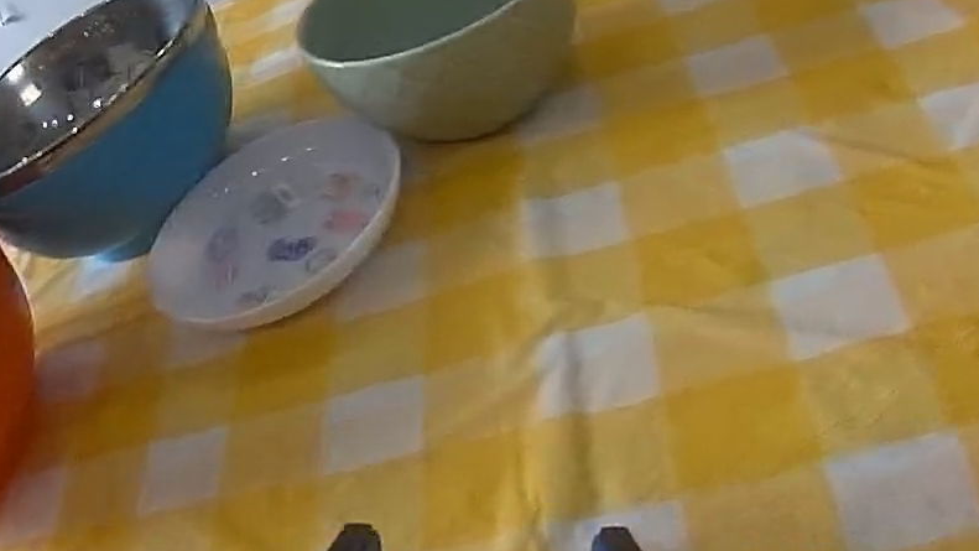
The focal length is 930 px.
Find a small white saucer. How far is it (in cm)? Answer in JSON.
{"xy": [271, 233], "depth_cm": 31.7}
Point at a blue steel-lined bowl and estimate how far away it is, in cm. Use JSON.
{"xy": [79, 149], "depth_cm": 28.9}
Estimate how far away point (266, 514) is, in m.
0.243
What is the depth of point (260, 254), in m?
0.312
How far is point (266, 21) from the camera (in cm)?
45.9
